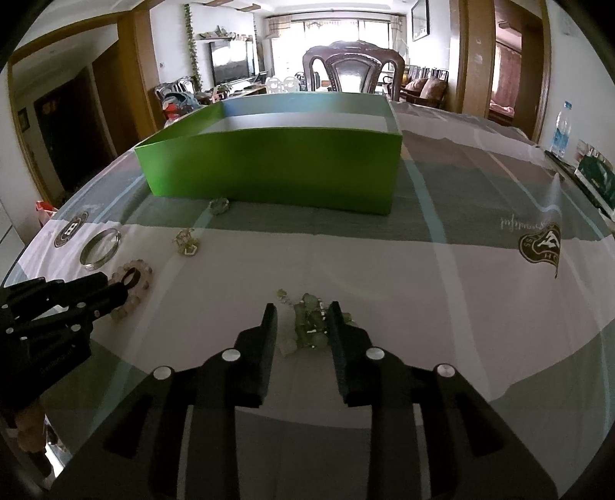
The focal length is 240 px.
Which one is closer up, pixel [346, 330] or pixel [216, 285]?
Pixel [346, 330].
Where along the depth axis is pixel [192, 173], counting from the camera? (in cm)
21.0 cm.
How much distance lies between pixel [346, 330] and pixel [192, 173], point to point? (in cm)
20.7 cm.
Work out how far pixel [216, 285] is from pixel [283, 87]. (in cm)
513.4 cm.
How far away from the viewer does pixel [283, 87] sit? (in cm)
402.1 cm.
